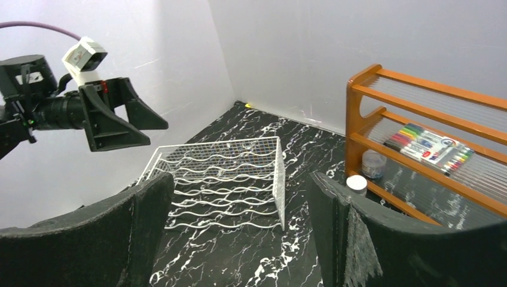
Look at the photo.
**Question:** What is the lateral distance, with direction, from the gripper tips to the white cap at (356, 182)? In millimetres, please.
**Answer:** right by 183 millimetres

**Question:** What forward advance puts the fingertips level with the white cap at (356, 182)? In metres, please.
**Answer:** 0.149 metres

